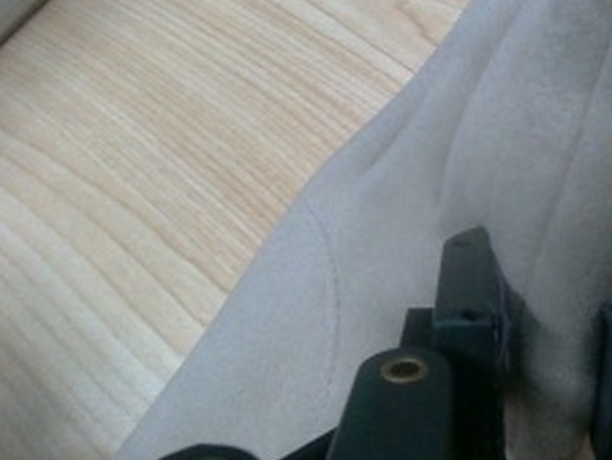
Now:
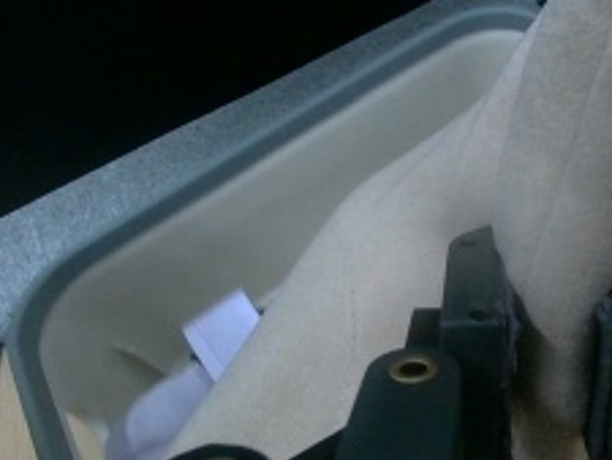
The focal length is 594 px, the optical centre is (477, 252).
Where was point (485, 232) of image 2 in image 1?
moved
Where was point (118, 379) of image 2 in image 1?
out of view
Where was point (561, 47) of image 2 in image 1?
moved
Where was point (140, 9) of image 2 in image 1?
out of view
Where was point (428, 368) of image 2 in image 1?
on the gripper
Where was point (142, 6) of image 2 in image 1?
out of view
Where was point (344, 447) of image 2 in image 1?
on the gripper
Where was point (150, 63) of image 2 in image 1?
out of view
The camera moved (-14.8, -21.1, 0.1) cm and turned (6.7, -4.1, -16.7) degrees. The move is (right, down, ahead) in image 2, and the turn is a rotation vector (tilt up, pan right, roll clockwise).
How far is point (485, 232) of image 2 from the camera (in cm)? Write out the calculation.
Match in image 1: it moved, so can't triangulate
Depth ≈ 10.6 cm
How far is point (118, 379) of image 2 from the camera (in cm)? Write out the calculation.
Match in image 1: out of view, so can't triangulate
Depth ≈ 26.6 cm
